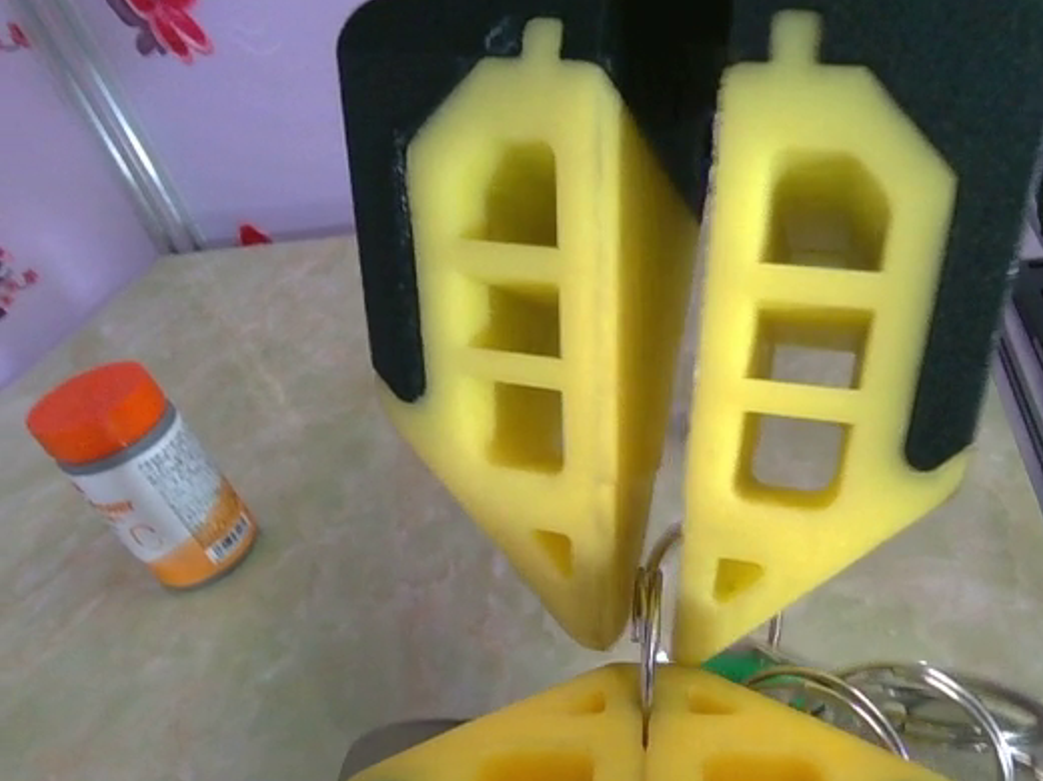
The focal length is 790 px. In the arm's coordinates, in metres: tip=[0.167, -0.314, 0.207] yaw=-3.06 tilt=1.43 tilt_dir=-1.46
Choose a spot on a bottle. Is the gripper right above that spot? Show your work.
Bottle: pixel (153, 481)
Going straight down, the gripper lands at: (645, 655)
Error right in the image ≈ -0.253 m
Error up in the image ≈ 0.201 m
Image right, in the arm's axes = (cos(yaw), sin(yaw)) = (cos(-3.06), sin(-3.06)) = (-0.997, -0.082)
Image up, in the arm's axes = (-sin(yaw), cos(yaw)) = (0.082, -0.997)
Move = error right × image right + error up × image up = -0.253 × (-0.997, -0.082) + 0.201 × (0.082, -0.997) = (0.269, -0.180) m
New position = tip + move = (0.167, -0.314) + (0.269, -0.180) = (0.436, -0.494) m
Distance to move = √(0.269² + (-0.180)²) = 0.324 m
Lined up (within 0.02 m)? 0.324 ≥ 0.02, so no
